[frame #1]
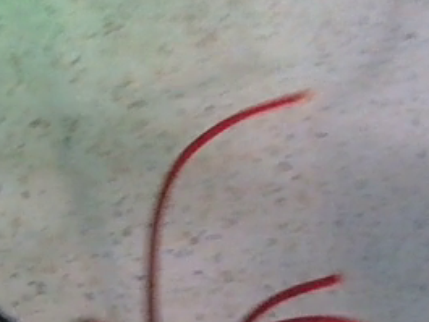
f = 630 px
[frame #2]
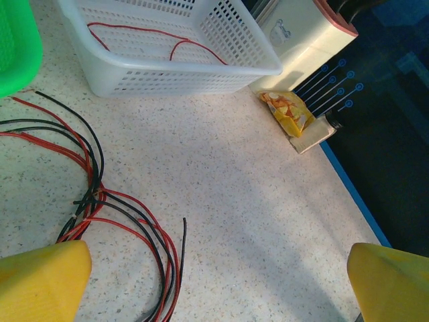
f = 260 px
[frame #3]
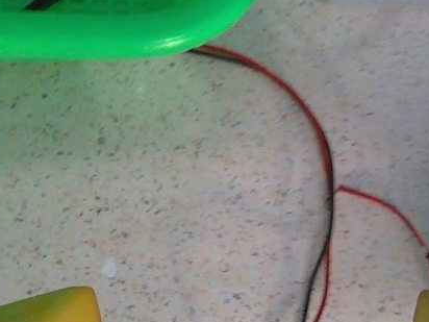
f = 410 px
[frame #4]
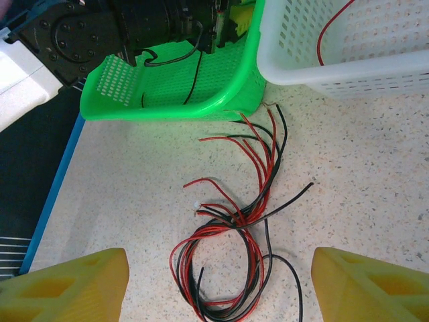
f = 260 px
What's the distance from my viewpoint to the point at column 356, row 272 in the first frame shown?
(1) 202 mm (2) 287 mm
2
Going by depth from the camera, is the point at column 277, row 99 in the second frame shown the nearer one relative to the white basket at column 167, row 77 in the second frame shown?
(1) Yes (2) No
2
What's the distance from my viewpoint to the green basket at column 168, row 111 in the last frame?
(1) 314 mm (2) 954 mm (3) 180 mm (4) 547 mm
1
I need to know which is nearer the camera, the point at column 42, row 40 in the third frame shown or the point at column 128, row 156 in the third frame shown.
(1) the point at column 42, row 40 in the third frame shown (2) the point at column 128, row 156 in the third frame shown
1
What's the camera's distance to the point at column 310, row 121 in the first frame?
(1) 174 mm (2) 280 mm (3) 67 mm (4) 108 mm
2
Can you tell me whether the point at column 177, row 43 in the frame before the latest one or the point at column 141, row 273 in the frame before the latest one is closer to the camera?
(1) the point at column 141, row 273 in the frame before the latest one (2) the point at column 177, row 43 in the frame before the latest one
2
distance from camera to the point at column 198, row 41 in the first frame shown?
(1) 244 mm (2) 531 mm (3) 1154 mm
1
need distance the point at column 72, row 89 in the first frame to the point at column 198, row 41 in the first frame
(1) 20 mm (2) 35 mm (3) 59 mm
3
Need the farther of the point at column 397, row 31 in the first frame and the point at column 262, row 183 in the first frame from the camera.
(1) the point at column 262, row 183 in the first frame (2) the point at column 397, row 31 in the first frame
2
